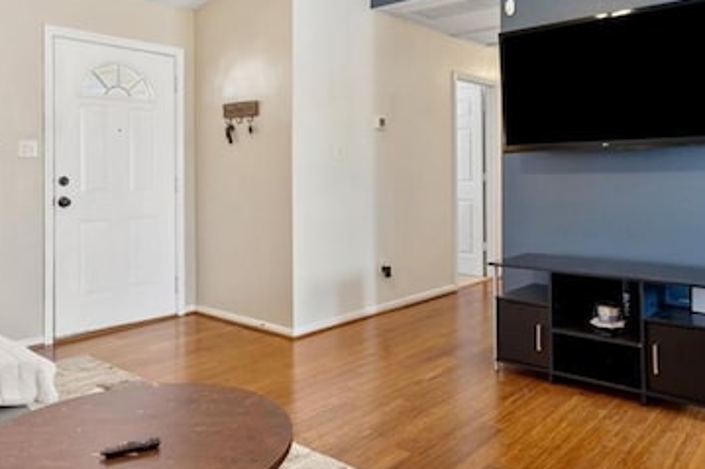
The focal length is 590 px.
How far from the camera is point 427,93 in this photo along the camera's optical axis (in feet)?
16.8

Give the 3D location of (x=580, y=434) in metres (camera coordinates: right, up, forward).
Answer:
(0.99, -0.86, 2.65)

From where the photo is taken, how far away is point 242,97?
14.4ft

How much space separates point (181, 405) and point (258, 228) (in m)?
2.49

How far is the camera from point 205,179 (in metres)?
4.77

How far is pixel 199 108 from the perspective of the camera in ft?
15.6

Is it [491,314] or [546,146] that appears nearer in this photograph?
[546,146]

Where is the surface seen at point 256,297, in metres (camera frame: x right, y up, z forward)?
(-0.69, -0.44, 4.45)

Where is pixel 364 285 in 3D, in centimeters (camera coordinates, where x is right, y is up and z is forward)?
(10, -38, 471)

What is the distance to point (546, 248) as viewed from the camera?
3.73 m

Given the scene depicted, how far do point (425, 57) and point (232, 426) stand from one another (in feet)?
13.1

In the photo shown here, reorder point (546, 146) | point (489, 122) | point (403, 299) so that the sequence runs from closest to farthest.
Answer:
point (546, 146) < point (403, 299) < point (489, 122)

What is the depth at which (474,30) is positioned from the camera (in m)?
5.18

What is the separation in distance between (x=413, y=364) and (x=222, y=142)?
2.24 metres

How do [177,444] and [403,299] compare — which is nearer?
[177,444]

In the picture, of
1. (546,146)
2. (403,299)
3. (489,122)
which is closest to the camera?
(546,146)

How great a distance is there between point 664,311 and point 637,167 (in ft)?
2.69

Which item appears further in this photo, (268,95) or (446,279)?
(446,279)

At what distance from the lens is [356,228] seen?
4592 millimetres

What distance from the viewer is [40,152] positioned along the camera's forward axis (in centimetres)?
397

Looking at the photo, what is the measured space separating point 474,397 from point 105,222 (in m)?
2.84

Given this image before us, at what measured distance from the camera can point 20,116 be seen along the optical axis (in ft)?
12.7

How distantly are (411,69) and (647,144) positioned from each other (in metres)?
2.33
